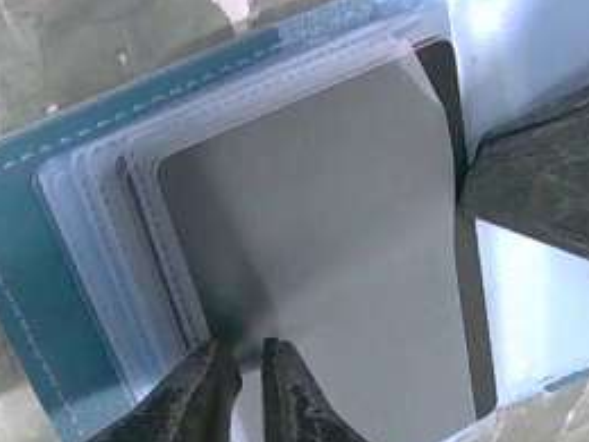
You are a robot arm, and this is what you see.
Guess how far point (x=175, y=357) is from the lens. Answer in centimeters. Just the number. 15
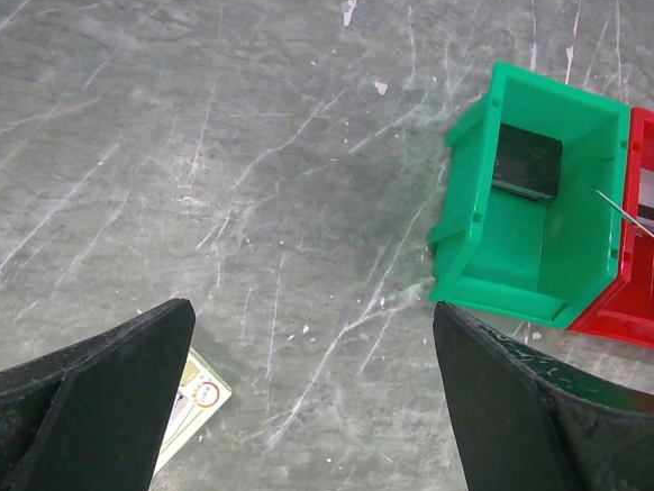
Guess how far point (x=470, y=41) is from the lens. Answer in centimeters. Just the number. 42
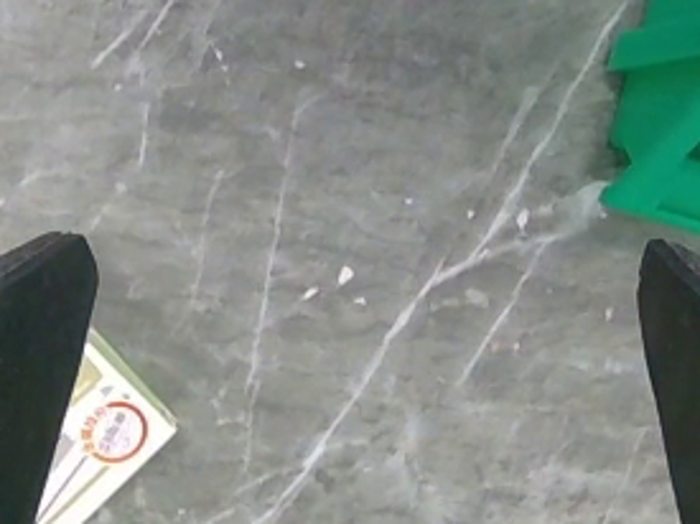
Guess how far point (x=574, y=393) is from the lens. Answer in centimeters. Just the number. 36
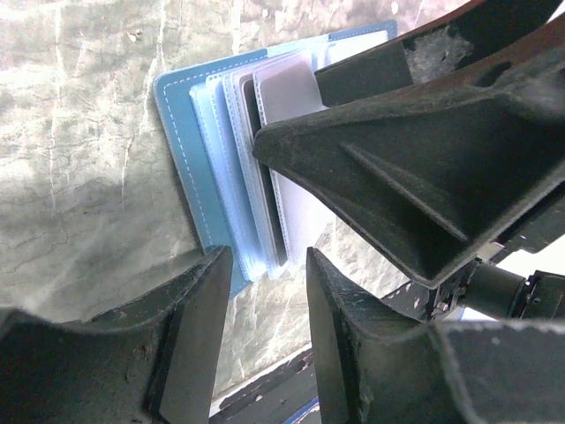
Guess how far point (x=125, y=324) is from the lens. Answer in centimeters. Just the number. 7
